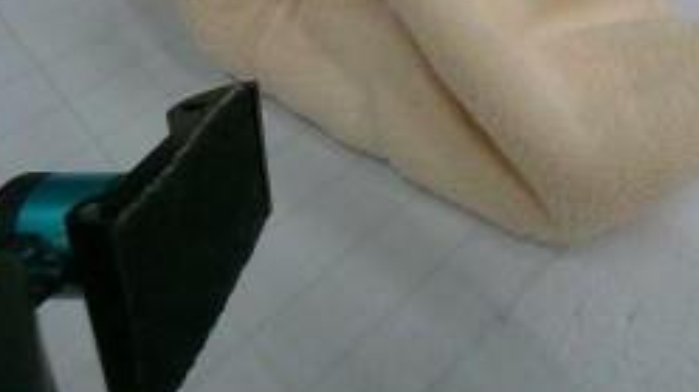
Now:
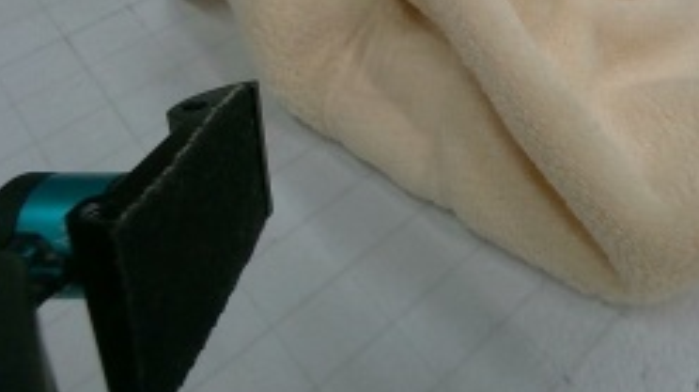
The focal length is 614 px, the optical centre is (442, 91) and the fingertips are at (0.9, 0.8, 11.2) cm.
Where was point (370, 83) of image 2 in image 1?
[304, 36]
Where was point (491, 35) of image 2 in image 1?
out of view
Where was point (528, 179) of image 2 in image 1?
[461, 123]
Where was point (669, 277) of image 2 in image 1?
[597, 210]
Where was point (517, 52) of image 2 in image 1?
out of view
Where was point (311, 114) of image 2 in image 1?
[243, 68]
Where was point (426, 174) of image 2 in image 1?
[360, 123]
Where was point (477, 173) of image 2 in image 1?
[410, 119]
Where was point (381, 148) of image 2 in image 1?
[316, 100]
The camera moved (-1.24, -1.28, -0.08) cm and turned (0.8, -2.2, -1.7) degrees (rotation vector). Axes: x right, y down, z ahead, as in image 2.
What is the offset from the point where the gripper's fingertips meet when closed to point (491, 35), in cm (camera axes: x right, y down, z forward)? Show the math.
Same point in image 1: out of view, so can't triangulate
Estimated depth ≈ 15.8 cm
Right of the camera = (x − centre x) × depth ÷ focal length = (491 − 442) × 15.8 ÷ 614 = 1.3 cm
Down from the camera = (y − centre y) × depth ÷ focal length = (35 − 91) × 15.8 ÷ 614 = -1.4 cm
Offset = (right, down, depth) − fingertips = (1.3, -1.4, 15.8) − (0.9, 0.8, 11.2) = (0.4, -2.2, 4.6) cm
If I closed now, would that point be between the fingertips? no
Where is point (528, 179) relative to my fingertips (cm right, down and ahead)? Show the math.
Same point in image 1: (461, 123)
Lens distortion: small
Without the rotation = (461, 123) rotated by (-0.8, 2.2, 1.7) degrees = (484, 133)
Parallax in y = 133 − 179 = -46 px
Pixels from centre = 133 − 91 = 42 px
Depth = (focal length × move down − pixels from centre × move ahead) ÷ parallax = (614 × (-1.28) − 42 × (-0.08)) ÷ (-46) = (-785.92 − (-3.36)) ÷ (-46) = -782.56 ÷ (-46) = 17.0 cm
Right of the camera = (x − centre x) × depth ÷ focal length = (528 − 442) × 17.0 ÷ 614 = 2.4 cm
Down from the camera = (y − centre y) × depth ÷ focal length = (179 − 91) × 17.0 ÷ 614 = 2.4 cm
Offset = (right, down, depth) − fingertips = (2.4, 2.4, 17.0) − (0.9, 0.8, 11.2) = (1.5, 1.6, 5.8) cm
If I closed now, would that point be between the fingertips? no
